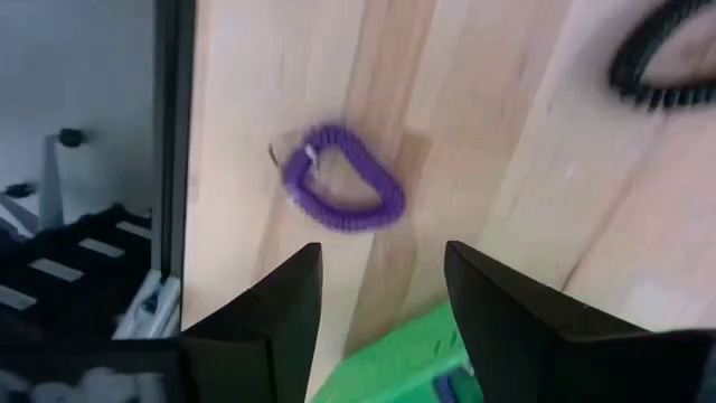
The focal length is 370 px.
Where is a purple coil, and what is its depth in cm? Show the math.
Position in the image: (329, 136)
Endpoints: (303, 143), (378, 227)
Apparent span = sqrt((378 - 303)^2 + (227 - 143)^2) = 113 px
Real span: about 4.8 cm
Depth = focal length * real span / apparent span = 370 * 4.8 / 113 = 15.7 cm
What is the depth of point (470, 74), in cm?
13.4
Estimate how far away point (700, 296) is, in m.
0.139
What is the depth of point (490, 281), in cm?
7.8
